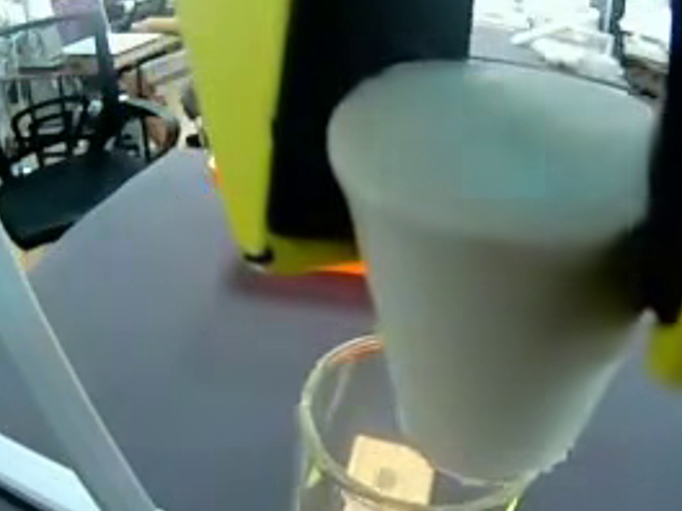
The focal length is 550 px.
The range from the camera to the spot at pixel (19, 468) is 24.1 centimeters.
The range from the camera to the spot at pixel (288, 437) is 29.5 centimeters.
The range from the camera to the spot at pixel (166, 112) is 151.9 centimeters.
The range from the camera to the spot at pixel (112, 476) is 19.3 centimeters.
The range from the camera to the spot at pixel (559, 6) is 440.5 centimeters.
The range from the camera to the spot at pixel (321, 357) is 35.5 centimeters.
